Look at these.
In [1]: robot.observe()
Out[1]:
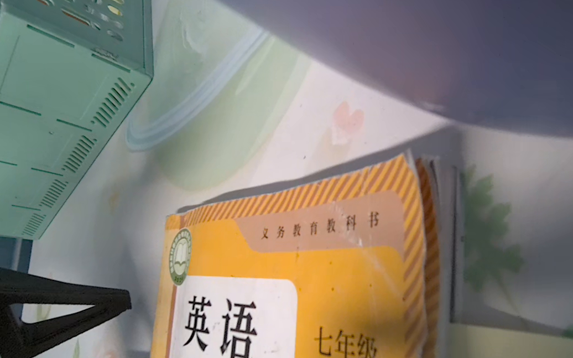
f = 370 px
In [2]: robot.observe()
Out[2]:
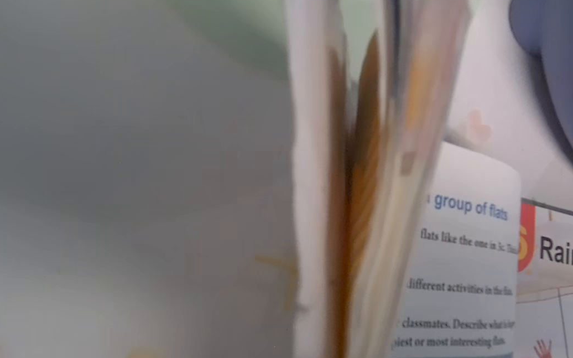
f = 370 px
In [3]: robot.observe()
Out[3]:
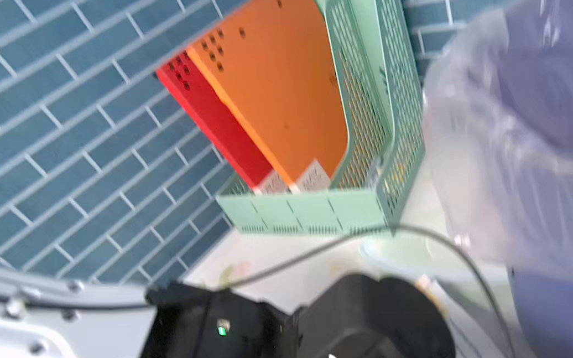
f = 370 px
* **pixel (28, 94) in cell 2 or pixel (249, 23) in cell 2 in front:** Pixel (28, 94) in cell 2
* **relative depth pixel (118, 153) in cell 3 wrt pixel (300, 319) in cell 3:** 19.7 in
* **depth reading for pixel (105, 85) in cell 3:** 26.2 in
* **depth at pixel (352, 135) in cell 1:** 5.7 in
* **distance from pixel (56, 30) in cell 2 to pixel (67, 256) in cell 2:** 3.0 in
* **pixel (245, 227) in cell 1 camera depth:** 6.7 in
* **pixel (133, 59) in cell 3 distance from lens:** 27.2 in
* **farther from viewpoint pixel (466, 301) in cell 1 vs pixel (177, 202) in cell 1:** Pixel (177, 202) in cell 1
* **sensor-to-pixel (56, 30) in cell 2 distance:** 5.9 in
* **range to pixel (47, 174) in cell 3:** 24.7 in
